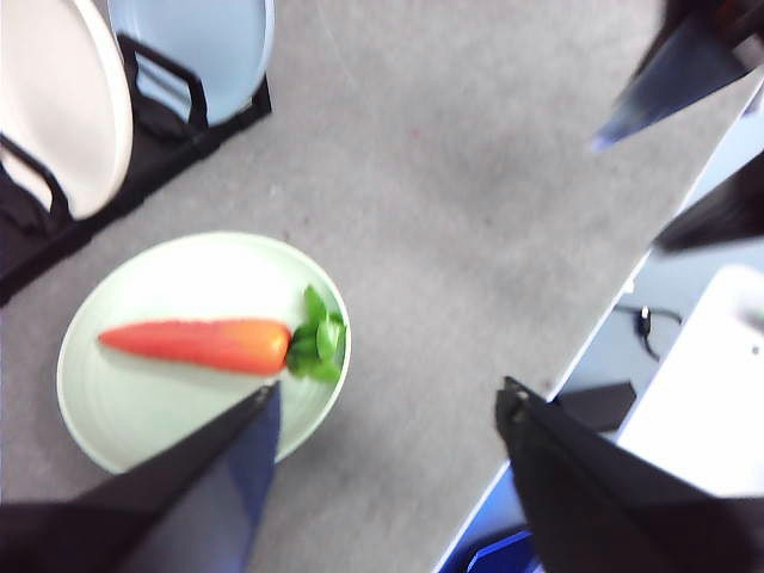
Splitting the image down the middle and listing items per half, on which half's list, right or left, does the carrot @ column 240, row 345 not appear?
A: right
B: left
A: right
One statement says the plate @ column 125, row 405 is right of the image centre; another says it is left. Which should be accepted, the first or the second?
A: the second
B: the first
A: the second
